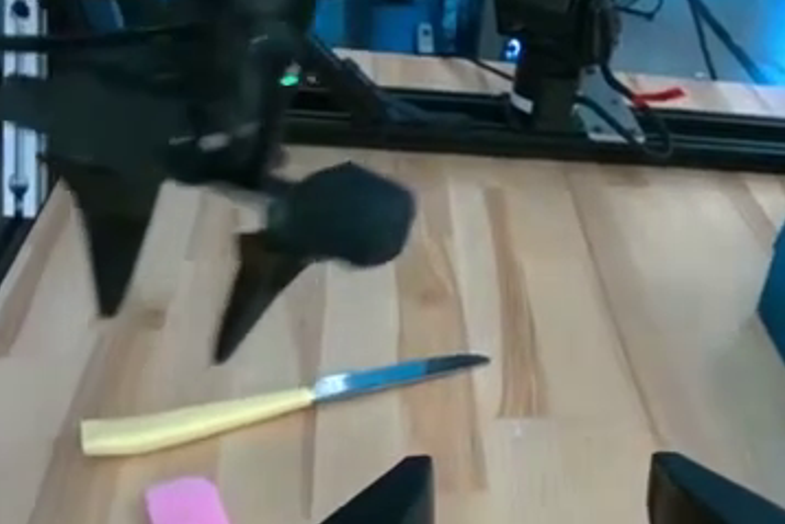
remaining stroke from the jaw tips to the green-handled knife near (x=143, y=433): 21.8 cm
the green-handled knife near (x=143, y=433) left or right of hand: Left
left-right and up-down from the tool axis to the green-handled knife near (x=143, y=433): 17.9 cm left; 9.6 cm down
